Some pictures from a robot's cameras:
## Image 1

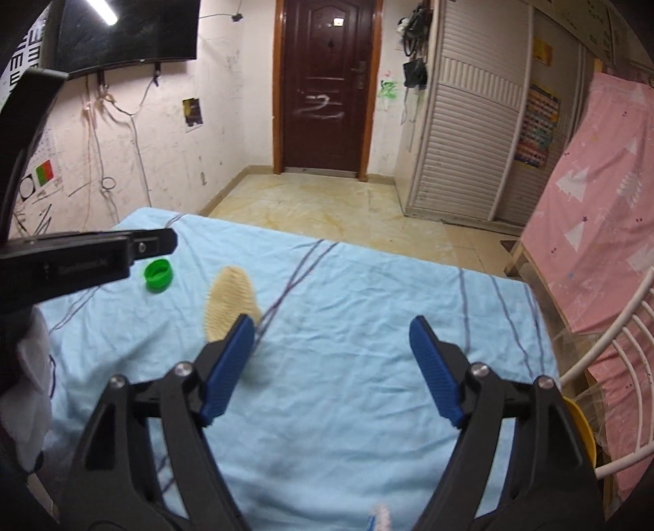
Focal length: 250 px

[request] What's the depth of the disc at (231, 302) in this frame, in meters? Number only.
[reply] 0.171
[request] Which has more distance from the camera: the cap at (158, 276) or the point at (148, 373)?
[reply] cap at (158, 276)
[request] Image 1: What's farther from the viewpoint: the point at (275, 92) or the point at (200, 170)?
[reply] point at (275, 92)
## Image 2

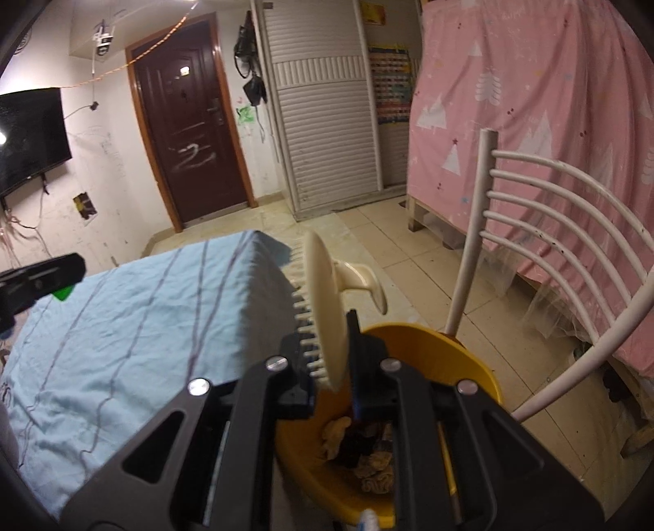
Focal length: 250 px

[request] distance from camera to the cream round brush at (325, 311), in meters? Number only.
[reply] 0.084
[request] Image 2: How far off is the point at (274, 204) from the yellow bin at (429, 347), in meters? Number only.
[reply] 2.282
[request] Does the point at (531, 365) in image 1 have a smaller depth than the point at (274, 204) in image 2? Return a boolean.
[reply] true
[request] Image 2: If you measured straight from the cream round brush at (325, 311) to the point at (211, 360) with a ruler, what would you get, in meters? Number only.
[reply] 0.127
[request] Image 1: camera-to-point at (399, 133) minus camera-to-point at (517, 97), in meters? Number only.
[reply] 0.893
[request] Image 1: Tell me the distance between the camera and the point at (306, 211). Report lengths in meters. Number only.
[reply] 1.823
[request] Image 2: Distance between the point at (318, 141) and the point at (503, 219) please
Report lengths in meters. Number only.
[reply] 1.608
